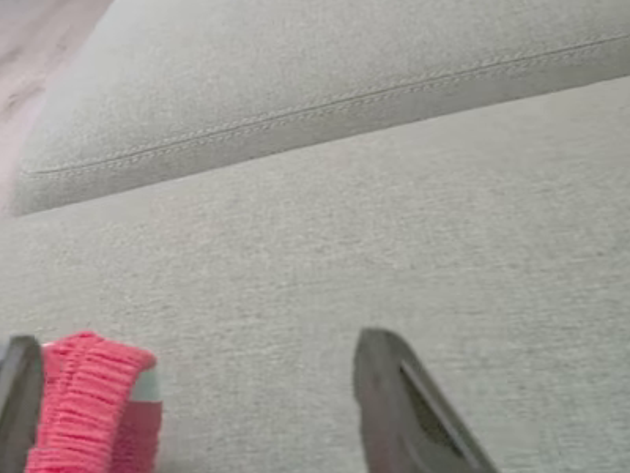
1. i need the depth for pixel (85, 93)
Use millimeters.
635
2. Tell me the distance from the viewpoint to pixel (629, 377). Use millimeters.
209
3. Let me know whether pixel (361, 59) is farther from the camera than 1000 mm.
no
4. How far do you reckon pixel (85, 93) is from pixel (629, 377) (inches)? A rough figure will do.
21
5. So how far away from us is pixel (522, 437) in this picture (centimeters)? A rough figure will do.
20
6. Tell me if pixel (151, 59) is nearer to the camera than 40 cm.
no
